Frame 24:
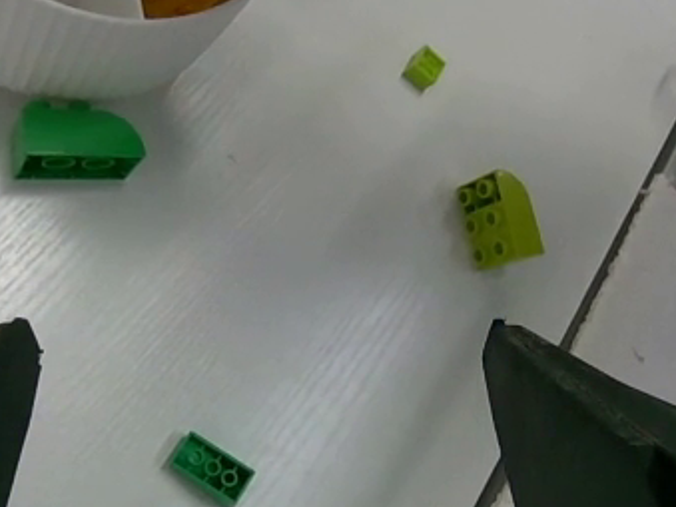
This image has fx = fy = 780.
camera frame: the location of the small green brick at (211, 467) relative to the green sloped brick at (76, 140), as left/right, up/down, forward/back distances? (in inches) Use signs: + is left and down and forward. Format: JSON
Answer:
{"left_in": -2.0, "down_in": 5.2, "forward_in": 0.6}
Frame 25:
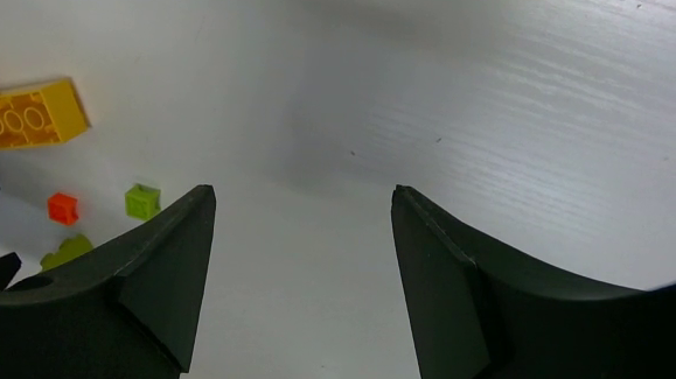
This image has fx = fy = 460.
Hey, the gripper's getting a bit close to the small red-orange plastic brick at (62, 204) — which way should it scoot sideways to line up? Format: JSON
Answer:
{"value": "left"}
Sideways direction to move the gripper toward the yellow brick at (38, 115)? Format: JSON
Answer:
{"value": "left"}
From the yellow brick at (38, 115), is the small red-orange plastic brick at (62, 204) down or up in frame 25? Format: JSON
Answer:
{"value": "down"}
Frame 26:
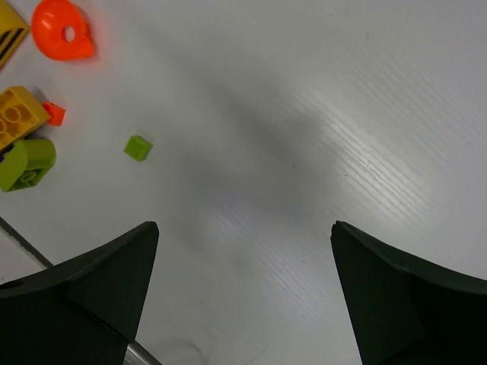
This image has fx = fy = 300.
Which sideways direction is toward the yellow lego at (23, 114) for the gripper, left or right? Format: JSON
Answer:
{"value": "left"}
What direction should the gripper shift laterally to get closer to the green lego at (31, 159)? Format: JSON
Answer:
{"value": "left"}
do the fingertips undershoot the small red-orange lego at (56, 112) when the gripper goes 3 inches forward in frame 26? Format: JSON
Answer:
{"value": true}
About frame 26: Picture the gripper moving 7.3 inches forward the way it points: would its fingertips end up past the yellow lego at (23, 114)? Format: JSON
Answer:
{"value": true}
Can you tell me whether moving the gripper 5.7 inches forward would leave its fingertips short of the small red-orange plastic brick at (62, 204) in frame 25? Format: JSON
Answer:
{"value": false}
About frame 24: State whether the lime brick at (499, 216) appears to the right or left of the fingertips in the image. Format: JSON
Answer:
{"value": "right"}
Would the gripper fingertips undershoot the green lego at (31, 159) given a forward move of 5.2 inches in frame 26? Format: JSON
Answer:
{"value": false}
